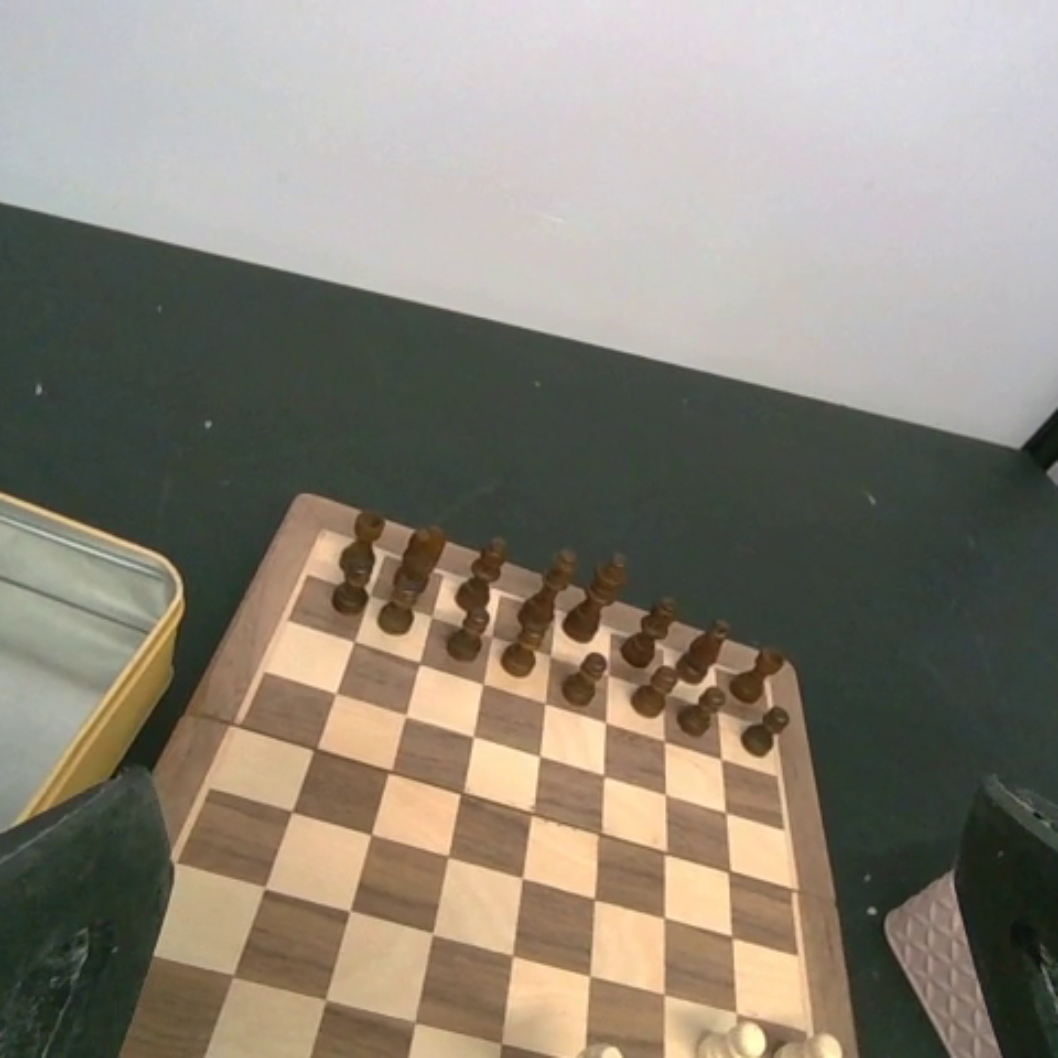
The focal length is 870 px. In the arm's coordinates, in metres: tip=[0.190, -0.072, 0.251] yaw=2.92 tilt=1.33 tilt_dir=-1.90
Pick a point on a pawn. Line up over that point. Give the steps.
Pawn: at (649, 699)
Where the gripper would land: below the image
Error right in the image ≈ 0.128 m
Error up in the image ≈ 0.214 m
Image right, in the arm's axes = (cos(yaw), sin(yaw)) = (cos(2.92), sin(2.92)) = (-0.976, 0.220)
Image up, in the arm's axes = (-sin(yaw), cos(yaw)) = (-0.220, -0.976)
Move = error right × image right + error up × image up = 0.128 × (-0.976, 0.220) + 0.214 × (-0.220, -0.976) = (-0.172, -0.181) m
Goal = tip + move = (0.190, -0.072) + (-0.172, -0.181) = (0.018, -0.253) m
Distance to move = √((-0.172)² + (-0.181)²) = 0.250 m
Already lined up (within 0.02 m)? 0.250 ≥ 0.02, so no
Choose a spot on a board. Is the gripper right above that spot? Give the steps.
Board: at (441, 860)
Where the gripper would land: below the image
Error right in the image ≈ 0.039 m
Error up in the image ≈ 0.117 m
Image right, in the arm's axes = (cos(yaw), sin(yaw)) = (cos(2.92), sin(2.92)) = (-0.976, 0.220)
Image up, in the arm's axes = (-sin(yaw), cos(yaw)) = (-0.220, -0.976)
Move = error right × image right + error up × image up = 0.039 × (-0.976, 0.220) + 0.117 × (-0.220, -0.976) = (-0.064, -0.106) m
Goal = tip + move = (0.190, -0.072) + (-0.064, -0.106) = (0.126, -0.178) m
Distance to move = √((-0.064)² + (-0.106)²) = 0.124 m
Lined up (within 0.02 m)? 0.124 ≥ 0.02, so no
